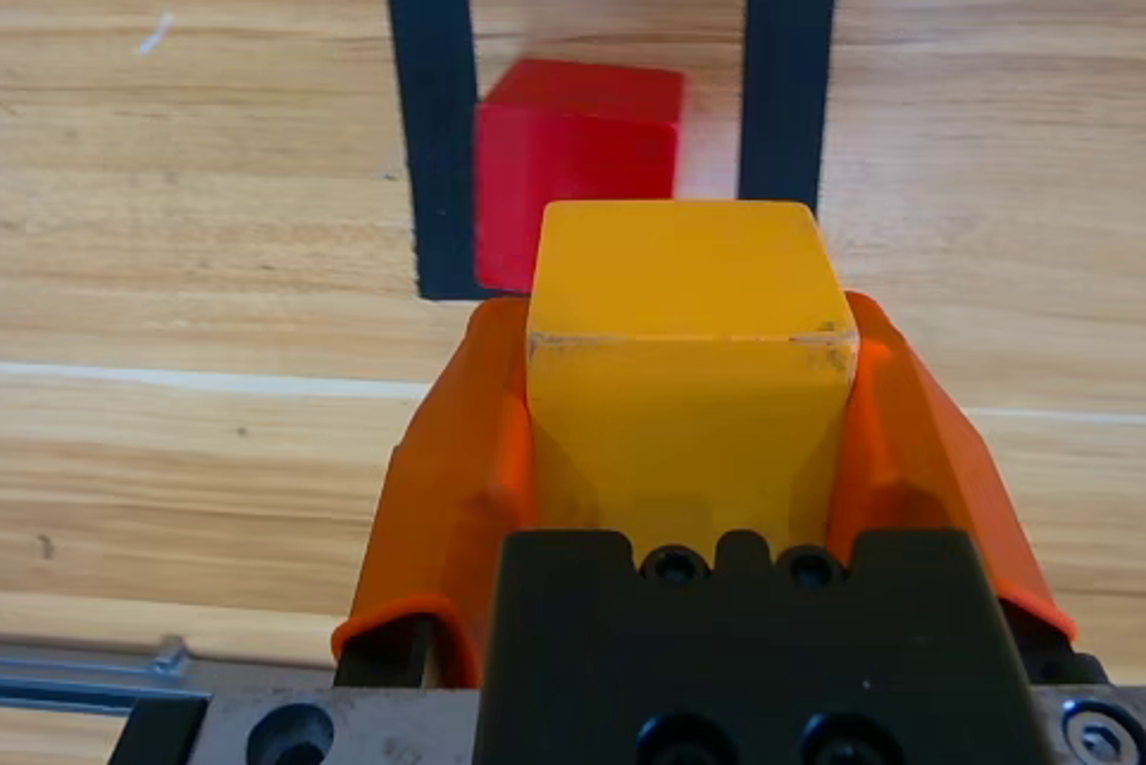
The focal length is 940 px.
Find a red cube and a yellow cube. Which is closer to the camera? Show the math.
Red cube: at (570, 129), depth ≈ 18.1 cm
Yellow cube: at (692, 349), depth ≈ 11.7 cm
Comparison: 11.7 < 18.1
Closer to the camera: yellow cube
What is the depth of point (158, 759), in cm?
7.7
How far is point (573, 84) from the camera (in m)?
0.198
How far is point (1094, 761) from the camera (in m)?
0.077
